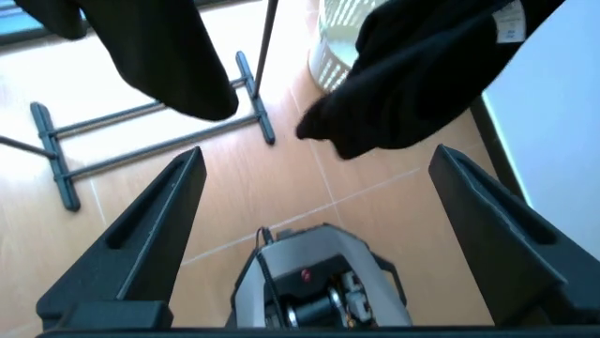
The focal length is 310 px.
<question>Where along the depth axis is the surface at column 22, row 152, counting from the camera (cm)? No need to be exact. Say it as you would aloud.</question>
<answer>One hundred eight centimetres.</answer>
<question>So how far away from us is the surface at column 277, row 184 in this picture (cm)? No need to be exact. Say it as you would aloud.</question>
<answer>One hundred twenty-six centimetres.</answer>
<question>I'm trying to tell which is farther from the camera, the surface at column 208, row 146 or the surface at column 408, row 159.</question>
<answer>The surface at column 408, row 159.</answer>
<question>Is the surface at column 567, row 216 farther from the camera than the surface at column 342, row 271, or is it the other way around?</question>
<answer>The surface at column 567, row 216.</answer>
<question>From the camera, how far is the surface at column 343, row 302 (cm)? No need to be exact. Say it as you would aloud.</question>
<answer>One hundred five centimetres.</answer>
